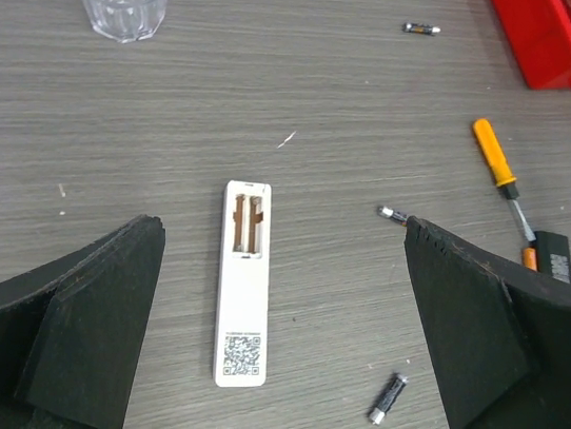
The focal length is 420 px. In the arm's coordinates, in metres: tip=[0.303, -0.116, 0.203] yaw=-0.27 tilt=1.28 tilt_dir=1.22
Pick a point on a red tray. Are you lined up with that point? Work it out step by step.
Red tray: at (560, 52)
Spot straight below the gripper: (225, 289)
Offset right in the image ≈ 0.333 m
Offset up in the image ≈ 0.248 m
Image right, in the arm's axes = (cos(yaw), sin(yaw)) = (cos(-0.27), sin(-0.27)) = (0.964, -0.267)
Image up, in the arm's axes = (-sin(yaw), cos(yaw)) = (0.267, 0.964)
Move = offset right · image right + offset up · image up = 0.333 · (0.964, -0.267) + 0.248 · (0.267, 0.964) = (0.387, 0.150) m
Target = tip + move = (0.303, -0.116) + (0.387, 0.150) = (0.690, 0.034) m
Length of the move = √(0.387² + 0.150²) = 0.415 m
Lined up (within 0.02 m)? 0.415 ≥ 0.02, so no
